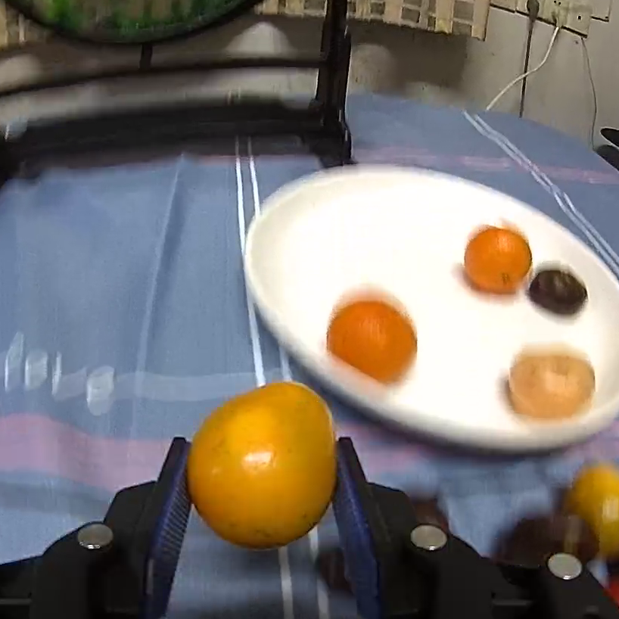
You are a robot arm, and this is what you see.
Which has the lower depth value, the white oval plate seen at (312, 215) or the yellow-orange citrus fruit seen at (262, 466)? -> The yellow-orange citrus fruit.
Judging by the image, how wide do you think the yellow-orange citrus fruit seen at (262, 466) is? -> 3.5 cm.
The tan fruit seen at (553, 384) and the dark fruit seen at (556, 290): which of them is farther from the lens? -> The dark fruit.
Could you tell me how far apart the tan fruit seen at (553, 384) and the yellow-orange citrus fruit seen at (262, 466) really are? -> 16.0 cm.
The dark fruit seen at (556, 290) to the white oval plate seen at (312, 215), how far? -> 17.4 cm.
